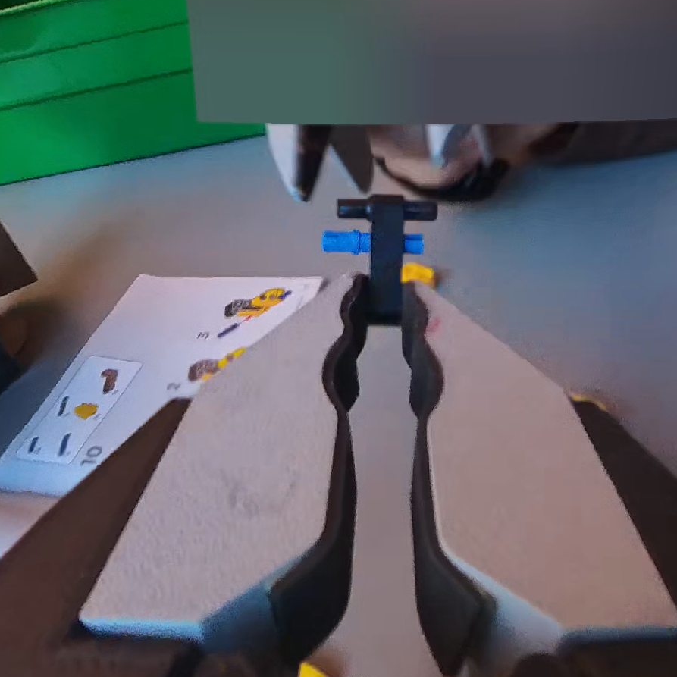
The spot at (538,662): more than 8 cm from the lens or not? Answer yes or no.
no
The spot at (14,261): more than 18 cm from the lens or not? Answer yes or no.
yes
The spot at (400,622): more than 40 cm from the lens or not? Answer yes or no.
no
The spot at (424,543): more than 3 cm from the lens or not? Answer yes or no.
yes
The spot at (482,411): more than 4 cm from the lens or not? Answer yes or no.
yes
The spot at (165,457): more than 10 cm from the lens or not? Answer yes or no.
no
